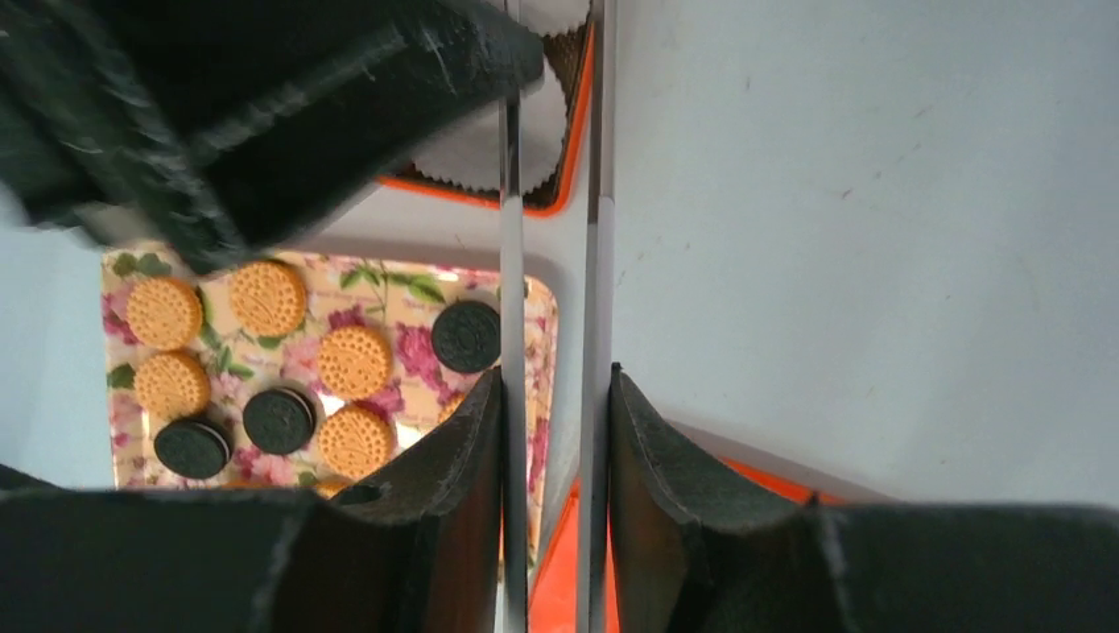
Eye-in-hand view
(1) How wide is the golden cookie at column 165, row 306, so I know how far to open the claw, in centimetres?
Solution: 4.9
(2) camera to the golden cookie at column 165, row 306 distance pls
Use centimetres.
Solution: 36.5
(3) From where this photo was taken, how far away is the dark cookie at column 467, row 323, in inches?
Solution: 14.0
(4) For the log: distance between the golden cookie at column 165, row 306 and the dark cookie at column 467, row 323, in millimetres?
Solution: 198
